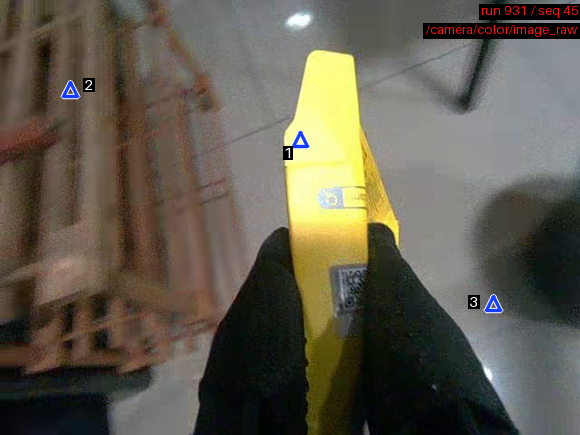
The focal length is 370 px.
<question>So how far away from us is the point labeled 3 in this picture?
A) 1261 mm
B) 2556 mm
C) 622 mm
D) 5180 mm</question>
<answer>C</answer>
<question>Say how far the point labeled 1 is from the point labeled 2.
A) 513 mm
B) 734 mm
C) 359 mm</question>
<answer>C</answer>
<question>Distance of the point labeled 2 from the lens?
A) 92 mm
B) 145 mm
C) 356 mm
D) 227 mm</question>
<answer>C</answer>
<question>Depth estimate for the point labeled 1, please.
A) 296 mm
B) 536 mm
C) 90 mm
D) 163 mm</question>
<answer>C</answer>
